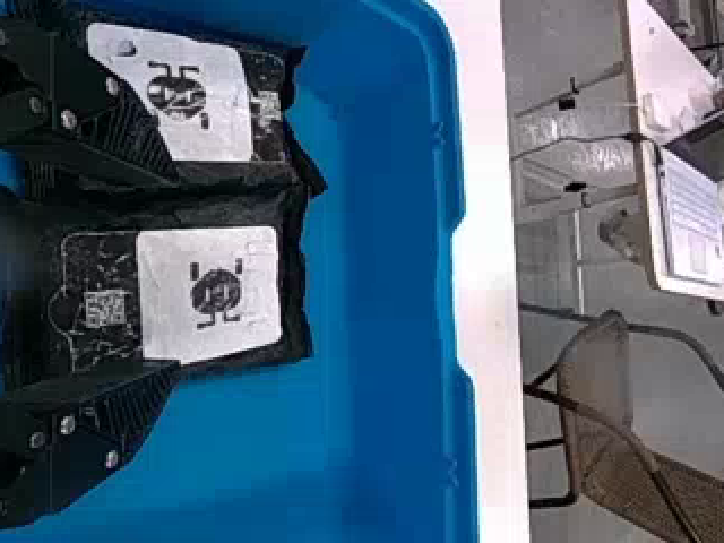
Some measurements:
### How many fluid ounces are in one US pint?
16 fluid ounces

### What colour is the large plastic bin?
The bin is blue.

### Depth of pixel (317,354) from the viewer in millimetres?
292 mm.

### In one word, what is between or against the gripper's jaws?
Packet

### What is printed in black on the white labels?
A cartoon figure with limbs

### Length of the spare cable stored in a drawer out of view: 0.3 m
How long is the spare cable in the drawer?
The spare cable is 0.3 m long.

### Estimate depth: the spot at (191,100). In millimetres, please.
214 mm.

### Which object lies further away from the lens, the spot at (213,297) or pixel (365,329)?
Pixel (365,329).

